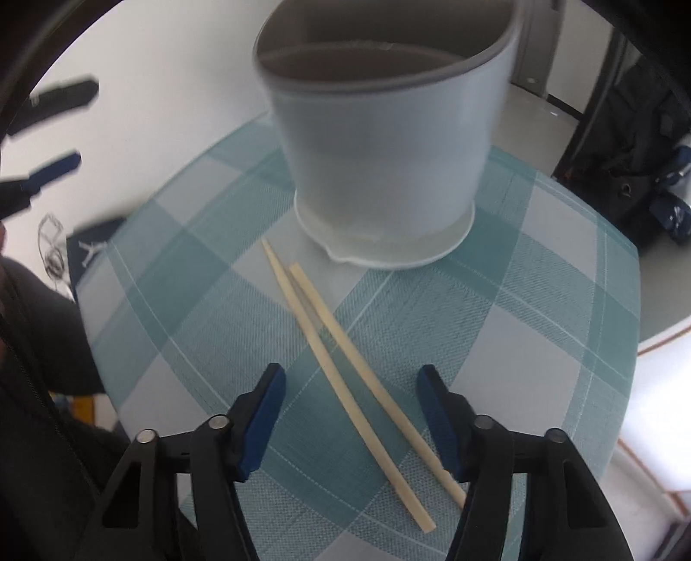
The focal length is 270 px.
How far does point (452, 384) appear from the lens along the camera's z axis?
0.120 m

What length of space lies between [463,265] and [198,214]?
0.198 m

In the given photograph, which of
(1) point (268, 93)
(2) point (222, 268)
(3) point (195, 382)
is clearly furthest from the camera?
(2) point (222, 268)

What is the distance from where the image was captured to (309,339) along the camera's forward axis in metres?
0.132

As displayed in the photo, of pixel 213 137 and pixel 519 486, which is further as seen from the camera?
pixel 213 137

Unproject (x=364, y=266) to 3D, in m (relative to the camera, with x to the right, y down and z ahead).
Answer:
(0.006, -0.019, 0.151)

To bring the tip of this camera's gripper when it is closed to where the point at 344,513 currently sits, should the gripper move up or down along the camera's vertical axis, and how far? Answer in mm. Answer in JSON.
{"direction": "down", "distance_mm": 63}

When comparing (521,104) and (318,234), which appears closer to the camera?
(318,234)

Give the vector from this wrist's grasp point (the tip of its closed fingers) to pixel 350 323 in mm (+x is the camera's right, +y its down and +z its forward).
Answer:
(-3, -24, 8)

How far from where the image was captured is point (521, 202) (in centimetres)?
17.3

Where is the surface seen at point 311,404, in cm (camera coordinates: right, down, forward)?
(-2.0, 5.0, 11.9)

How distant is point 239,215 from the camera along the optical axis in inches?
6.93

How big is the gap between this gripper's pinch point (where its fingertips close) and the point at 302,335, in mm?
33

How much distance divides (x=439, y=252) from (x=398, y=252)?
2.3 centimetres

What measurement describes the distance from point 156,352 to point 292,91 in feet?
0.523

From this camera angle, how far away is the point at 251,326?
139 millimetres

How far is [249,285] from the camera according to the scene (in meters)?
0.150

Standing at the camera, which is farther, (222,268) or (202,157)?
(202,157)

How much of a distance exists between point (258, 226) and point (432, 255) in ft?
0.379

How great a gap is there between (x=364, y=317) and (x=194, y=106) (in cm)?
104.6

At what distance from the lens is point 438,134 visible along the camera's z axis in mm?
72

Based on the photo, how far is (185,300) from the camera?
14.7 centimetres

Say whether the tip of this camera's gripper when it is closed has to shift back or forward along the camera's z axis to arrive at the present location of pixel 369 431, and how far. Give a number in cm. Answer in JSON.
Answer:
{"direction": "back", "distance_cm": 1.9}

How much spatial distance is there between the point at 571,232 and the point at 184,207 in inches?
12.80

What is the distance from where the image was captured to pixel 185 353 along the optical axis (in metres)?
0.132

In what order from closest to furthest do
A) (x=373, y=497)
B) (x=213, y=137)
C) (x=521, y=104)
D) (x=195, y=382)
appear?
(x=373, y=497) < (x=195, y=382) < (x=213, y=137) < (x=521, y=104)

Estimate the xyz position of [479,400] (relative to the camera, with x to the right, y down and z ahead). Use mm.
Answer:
(62, 50, 115)
